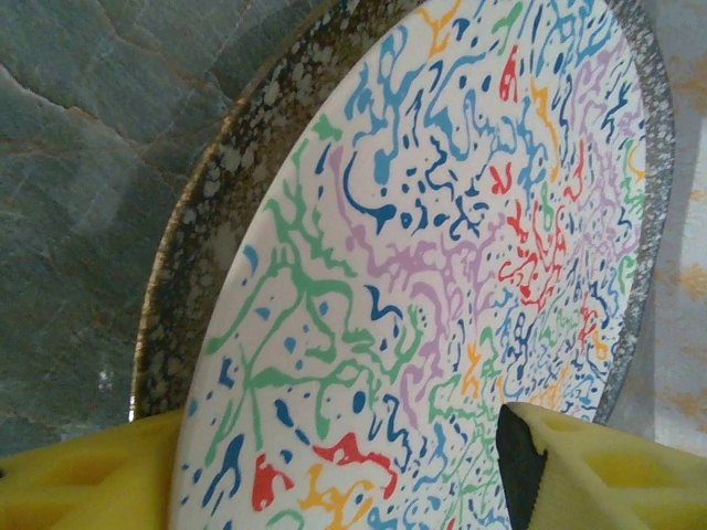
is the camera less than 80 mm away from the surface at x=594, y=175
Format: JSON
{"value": false}
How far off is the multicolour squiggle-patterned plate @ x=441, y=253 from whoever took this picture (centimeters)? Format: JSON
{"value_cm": 12.0}
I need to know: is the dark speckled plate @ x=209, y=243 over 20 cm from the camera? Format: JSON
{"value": false}
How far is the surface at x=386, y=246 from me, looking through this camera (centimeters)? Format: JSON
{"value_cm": 10.3}
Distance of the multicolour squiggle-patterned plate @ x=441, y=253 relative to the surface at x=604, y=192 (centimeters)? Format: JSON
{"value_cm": 10.7}
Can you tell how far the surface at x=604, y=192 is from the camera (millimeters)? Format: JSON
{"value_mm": 182}
